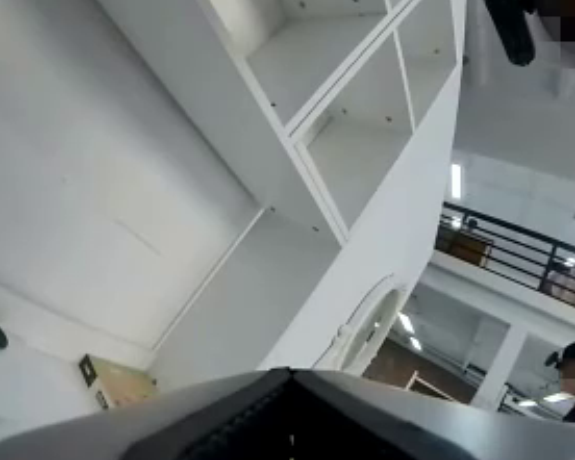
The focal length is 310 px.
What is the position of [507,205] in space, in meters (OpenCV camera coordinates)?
(3.604, -0.385, 4.497)

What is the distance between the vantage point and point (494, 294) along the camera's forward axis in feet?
11.179

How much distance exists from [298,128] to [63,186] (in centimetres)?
37.7

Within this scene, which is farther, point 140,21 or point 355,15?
point 355,15

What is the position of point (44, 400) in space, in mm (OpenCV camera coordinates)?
(-354, 253, 363)

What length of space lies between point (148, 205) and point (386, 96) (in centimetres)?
53.2

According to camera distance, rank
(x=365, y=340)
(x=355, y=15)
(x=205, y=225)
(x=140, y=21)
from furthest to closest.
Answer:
(x=365, y=340)
(x=205, y=225)
(x=355, y=15)
(x=140, y=21)

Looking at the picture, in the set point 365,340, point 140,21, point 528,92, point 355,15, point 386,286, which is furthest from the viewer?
point 528,92

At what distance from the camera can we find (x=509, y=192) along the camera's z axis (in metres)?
4.397

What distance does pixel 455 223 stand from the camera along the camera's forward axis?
13.919 ft

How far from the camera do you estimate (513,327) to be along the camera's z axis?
309.9cm

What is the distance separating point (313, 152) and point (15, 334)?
0.723 metres

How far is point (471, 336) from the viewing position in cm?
461.2

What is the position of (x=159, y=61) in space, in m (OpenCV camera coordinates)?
(-0.192, -0.250, 0.413)

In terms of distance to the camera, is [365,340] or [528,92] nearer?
[365,340]

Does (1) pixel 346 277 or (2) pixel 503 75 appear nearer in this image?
(1) pixel 346 277

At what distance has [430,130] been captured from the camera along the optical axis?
135.1 centimetres

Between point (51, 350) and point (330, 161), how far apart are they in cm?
69.6

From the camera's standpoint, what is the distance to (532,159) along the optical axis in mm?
3821

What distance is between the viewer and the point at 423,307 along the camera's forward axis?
16.470 ft

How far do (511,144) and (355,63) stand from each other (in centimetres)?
497.1

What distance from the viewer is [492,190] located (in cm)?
462.4

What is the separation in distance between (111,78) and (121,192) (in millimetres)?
193
